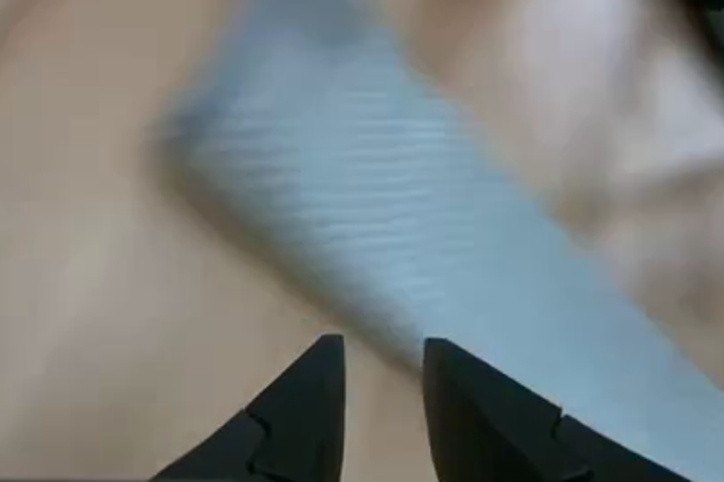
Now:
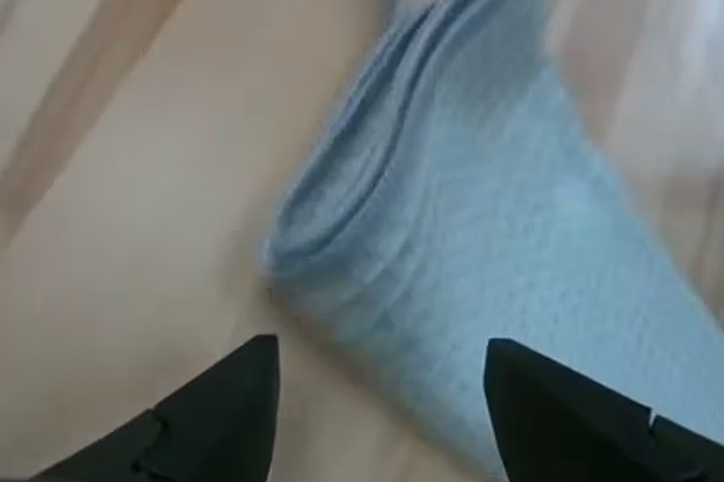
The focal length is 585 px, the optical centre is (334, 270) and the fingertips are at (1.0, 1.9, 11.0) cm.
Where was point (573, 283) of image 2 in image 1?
[433, 190]
